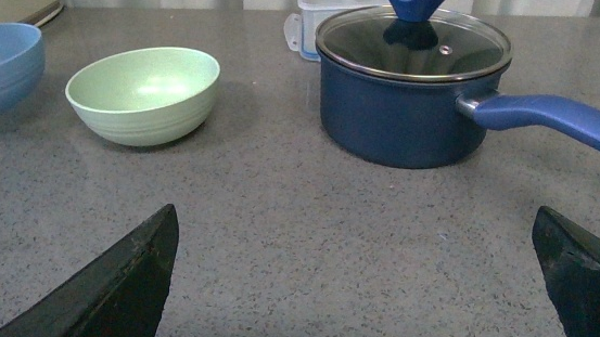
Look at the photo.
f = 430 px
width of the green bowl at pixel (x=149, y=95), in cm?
About 12.3 cm, judging by the image.

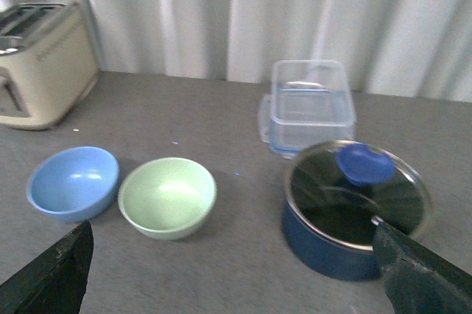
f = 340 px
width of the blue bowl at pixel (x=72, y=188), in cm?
About 13.0 cm, judging by the image.

